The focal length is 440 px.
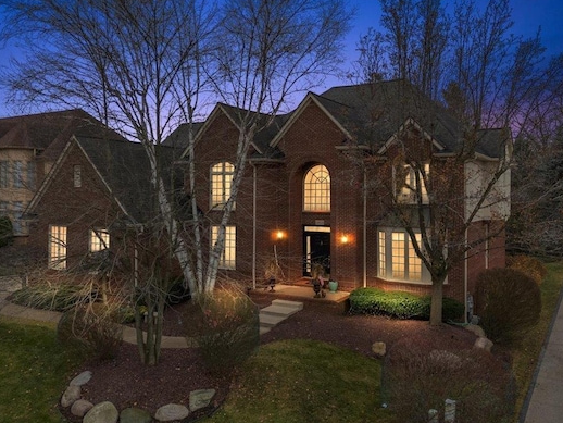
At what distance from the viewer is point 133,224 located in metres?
9.92

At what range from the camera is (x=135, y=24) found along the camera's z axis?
11178 mm

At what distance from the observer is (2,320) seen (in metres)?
15.1

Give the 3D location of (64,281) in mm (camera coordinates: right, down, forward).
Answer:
(-4772, 1528, 9556)

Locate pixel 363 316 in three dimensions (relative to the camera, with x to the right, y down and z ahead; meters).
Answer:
(3.03, 3.90, 16.40)

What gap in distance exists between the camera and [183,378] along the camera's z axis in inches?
398

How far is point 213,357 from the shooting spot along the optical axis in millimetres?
9946

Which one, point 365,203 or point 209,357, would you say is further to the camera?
point 365,203

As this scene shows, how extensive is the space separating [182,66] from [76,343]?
791 cm

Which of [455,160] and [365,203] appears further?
[365,203]

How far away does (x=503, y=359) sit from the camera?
12.8 meters

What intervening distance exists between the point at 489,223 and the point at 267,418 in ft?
46.6

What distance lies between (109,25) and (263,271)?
1176 cm

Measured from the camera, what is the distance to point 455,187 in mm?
13521

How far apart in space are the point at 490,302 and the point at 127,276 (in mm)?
11064

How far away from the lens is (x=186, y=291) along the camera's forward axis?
1810 centimetres

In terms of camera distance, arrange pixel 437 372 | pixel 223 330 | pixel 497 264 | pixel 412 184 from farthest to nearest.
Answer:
pixel 497 264, pixel 412 184, pixel 223 330, pixel 437 372

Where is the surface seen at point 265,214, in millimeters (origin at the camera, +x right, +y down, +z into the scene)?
(-704, 138, 19360)

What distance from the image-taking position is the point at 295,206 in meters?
19.8

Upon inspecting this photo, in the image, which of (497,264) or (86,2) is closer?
(86,2)

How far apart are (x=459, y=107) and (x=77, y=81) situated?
10473 millimetres

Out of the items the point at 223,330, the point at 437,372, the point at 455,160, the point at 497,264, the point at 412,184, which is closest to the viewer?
the point at 437,372

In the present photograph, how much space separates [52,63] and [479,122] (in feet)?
38.2
